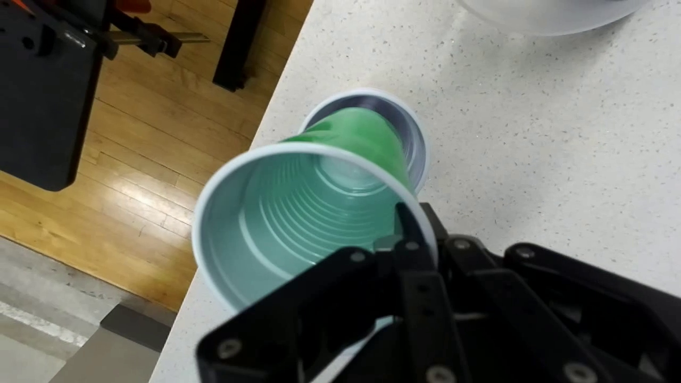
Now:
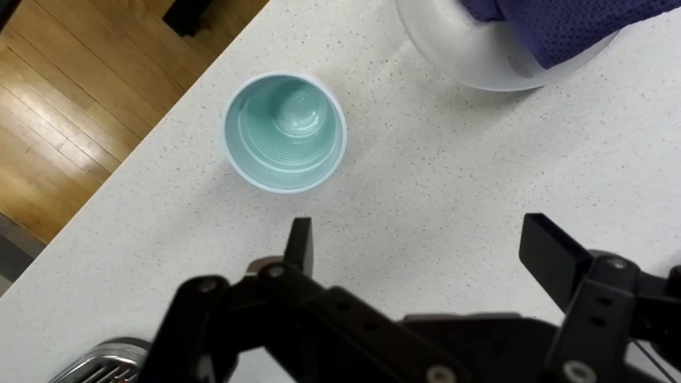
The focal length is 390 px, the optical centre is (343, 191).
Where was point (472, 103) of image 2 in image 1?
[556, 54]
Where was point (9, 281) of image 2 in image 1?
[156, 351]
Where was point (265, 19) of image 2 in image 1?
[303, 47]
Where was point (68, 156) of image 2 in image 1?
[172, 229]
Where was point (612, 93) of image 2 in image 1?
out of view
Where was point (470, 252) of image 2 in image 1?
[604, 222]
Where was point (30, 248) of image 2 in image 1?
[165, 318]
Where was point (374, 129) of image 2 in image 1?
[450, 120]
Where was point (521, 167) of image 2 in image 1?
[641, 107]
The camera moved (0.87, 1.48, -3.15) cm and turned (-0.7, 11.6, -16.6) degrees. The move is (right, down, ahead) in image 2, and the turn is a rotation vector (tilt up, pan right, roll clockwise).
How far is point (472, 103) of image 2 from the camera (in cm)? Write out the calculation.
Match in image 1: (556, 54)
Lens distortion: small
With the camera's turn undone = (556, 54) rotated by (0.7, -11.6, 16.6) degrees = (491, 111)
Parallax in x = 491 - 472 = 19 px
Pixels from centre = 491 - 343 = 148 px
Depth = (focal length * move right - pixels from centre * move ahead) / parallax = (390 * 0.87 - 148 * (-3.15)) / 19 = (339.3 - (-466.2)) / 19 = 805.5 / 19 = 42.4 cm
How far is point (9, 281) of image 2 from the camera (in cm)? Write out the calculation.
Match in image 1: (156, 351)
Lens distortion: small
With the camera's turn undone = (156, 351) rotated by (0.7, -11.6, 16.6) degrees = (3, 287)
Parallax in x = 3 - 9 = -6 px, too small to triangulate
Depth by eye ~ 128.2 cm
